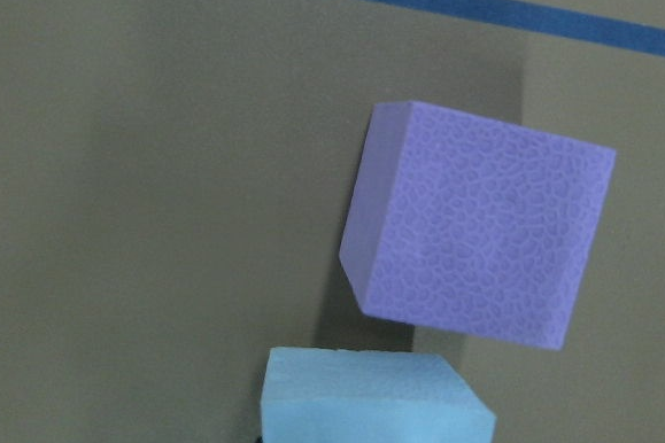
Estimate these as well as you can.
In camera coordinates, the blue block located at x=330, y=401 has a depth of 13.9 centimeters.
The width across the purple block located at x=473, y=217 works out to 7.7 centimeters.
